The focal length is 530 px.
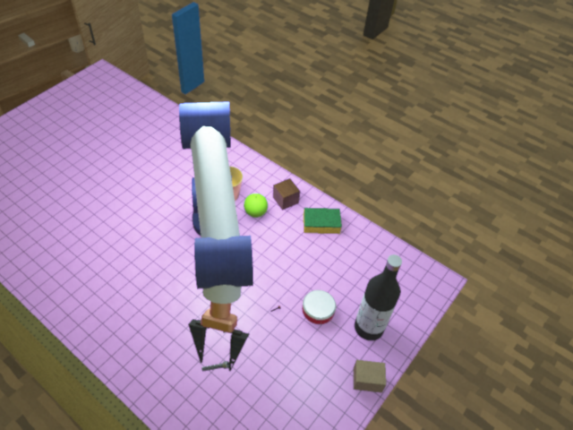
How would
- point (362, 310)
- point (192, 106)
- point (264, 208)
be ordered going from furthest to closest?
point (264, 208) → point (362, 310) → point (192, 106)

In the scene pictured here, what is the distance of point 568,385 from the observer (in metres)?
1.976

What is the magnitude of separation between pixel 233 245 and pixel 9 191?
3.122ft

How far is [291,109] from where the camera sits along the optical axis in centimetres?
286.8

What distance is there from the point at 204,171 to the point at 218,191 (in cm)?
5.6

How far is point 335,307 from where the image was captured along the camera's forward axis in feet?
4.375

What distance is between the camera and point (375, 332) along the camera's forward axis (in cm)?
128.3

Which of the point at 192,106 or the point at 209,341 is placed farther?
the point at 209,341

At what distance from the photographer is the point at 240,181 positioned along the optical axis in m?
1.518

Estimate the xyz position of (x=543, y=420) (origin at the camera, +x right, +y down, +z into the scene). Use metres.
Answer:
(0.899, 0.719, 1.889)

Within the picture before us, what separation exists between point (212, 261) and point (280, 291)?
1.531ft

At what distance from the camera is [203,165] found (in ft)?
3.489

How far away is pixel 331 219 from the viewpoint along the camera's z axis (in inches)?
59.43

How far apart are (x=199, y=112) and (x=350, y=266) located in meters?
0.617

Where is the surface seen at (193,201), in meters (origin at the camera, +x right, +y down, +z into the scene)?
(-0.245, -0.037, 1.374)

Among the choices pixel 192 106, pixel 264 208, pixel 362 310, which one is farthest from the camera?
pixel 264 208

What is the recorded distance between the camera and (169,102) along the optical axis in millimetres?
1848

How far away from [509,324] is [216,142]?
1564 mm

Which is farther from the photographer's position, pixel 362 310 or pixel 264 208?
pixel 264 208

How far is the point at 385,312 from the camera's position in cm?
120.4

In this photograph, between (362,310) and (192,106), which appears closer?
(192,106)

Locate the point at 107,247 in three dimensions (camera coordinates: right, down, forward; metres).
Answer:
(-0.500, 0.091, 1.446)

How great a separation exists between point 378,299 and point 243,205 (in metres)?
0.522
